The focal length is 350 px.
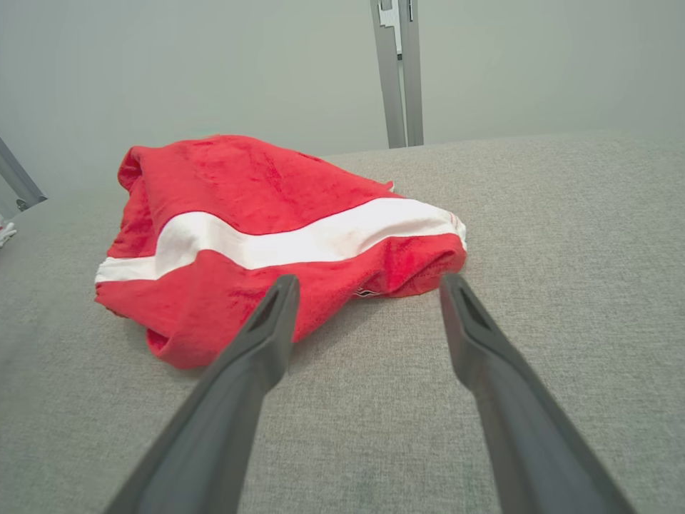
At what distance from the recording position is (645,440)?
15.1 centimetres

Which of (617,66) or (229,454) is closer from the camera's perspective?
(229,454)

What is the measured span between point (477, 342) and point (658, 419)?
0.150 meters

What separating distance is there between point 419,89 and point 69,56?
73.2 centimetres

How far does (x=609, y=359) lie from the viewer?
180 mm

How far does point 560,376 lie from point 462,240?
0.356 feet

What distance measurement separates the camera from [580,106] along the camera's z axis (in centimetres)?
64.4

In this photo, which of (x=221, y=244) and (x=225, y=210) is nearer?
(x=221, y=244)

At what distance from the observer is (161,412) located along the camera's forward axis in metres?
0.212

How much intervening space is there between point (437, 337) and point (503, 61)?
0.624 meters

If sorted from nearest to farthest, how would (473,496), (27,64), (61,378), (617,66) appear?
(473,496) → (61,378) → (617,66) → (27,64)

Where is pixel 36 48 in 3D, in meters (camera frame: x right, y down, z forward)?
(-0.648, -0.441, 0.735)

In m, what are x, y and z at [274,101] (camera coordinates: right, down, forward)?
(-0.141, -0.324, 0.734)

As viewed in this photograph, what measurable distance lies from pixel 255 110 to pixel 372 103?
24.8 cm

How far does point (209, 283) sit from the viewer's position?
0.660ft

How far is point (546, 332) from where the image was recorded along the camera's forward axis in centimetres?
19.8

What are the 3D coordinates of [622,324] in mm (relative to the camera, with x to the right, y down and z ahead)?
(160, 39, 192)

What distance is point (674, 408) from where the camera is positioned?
0.157 meters

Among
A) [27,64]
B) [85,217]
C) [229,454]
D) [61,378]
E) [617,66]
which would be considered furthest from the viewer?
[27,64]

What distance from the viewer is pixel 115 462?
0.652 feet

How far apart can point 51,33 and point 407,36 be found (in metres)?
0.722

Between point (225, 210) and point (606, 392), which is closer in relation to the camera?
point (606, 392)

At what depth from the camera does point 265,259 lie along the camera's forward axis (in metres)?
0.232
